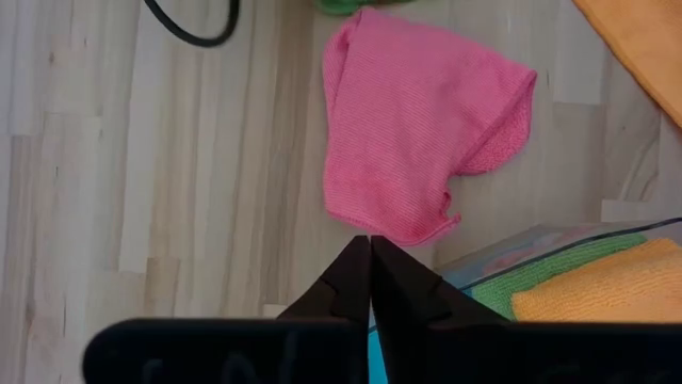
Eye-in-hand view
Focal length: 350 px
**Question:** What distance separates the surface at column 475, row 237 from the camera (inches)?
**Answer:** 11.1 in

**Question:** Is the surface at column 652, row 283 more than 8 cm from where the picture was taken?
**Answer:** yes

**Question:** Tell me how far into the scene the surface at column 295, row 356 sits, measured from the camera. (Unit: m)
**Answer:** 0.035 m

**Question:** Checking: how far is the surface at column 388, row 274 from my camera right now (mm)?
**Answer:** 79 mm

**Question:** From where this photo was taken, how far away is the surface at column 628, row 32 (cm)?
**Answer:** 28.4 cm

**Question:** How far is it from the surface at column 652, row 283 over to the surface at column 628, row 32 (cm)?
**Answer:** 22.8 cm

